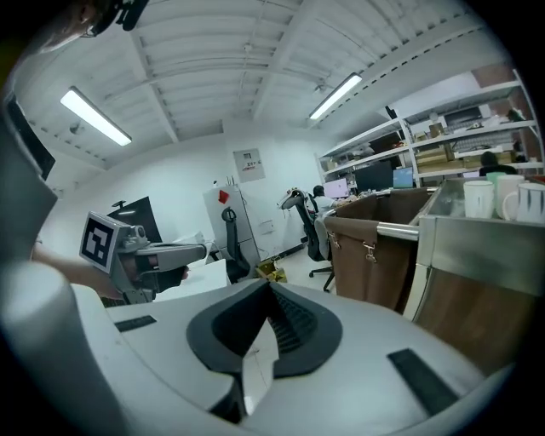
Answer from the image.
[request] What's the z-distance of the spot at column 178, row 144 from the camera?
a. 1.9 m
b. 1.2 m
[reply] a
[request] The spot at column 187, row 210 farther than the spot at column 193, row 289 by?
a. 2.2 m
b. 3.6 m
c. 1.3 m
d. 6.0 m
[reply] c
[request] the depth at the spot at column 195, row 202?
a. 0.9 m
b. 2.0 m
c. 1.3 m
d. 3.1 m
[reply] b
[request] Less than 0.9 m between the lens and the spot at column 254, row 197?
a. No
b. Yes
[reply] a
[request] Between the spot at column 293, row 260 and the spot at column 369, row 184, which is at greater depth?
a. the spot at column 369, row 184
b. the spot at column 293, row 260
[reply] b
